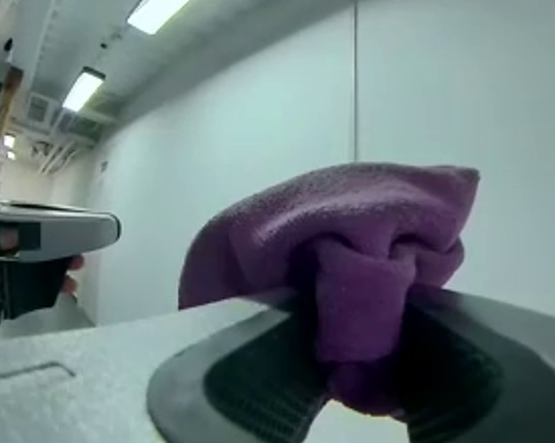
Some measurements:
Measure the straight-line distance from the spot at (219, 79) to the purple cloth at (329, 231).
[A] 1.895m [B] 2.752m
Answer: [A]
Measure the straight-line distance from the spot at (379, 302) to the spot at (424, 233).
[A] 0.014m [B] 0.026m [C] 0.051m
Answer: [B]
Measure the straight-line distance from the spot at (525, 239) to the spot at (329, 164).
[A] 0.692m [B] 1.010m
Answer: [A]
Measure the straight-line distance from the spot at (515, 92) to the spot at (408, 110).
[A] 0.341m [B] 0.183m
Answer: [A]
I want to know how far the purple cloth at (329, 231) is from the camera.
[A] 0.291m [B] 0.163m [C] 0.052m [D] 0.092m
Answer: [D]
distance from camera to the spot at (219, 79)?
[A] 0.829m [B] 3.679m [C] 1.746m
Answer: [C]
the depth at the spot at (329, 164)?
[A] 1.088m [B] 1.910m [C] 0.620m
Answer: [A]
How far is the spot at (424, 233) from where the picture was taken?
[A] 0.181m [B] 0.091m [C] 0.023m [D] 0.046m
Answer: [B]
